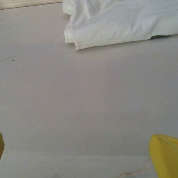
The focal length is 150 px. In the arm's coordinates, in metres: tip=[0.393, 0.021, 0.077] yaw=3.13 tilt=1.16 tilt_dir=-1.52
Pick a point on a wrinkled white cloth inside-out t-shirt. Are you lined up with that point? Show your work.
Wrinkled white cloth inside-out t-shirt: at (123, 21)
Going straight down, the gripper lands at: (83, 163)
Offset right in the picture ≈ 0.073 m
Offset up in the picture ≈ 0.197 m
Picture right, in the arm's axes = (cos(yaw), sin(yaw)) = (cos(3.13), sin(3.13)) = (-1.000, 0.012)
Picture up, in the arm's axes = (-sin(yaw), cos(yaw)) = (-0.012, -1.000)
Move = offset right × picture right + offset up × picture up = 0.073 × (-1.000, 0.012) + 0.197 × (-0.012, -1.000) = (-0.075, -0.196) m
Target = tip + move = (0.393, 0.021) + (-0.075, -0.196) = (0.318, -0.175) m
Distance to move = √((-0.075)² + (-0.196)²) = 0.210 m
Lined up (within 0.02 m)? 0.210 ≥ 0.02, so no
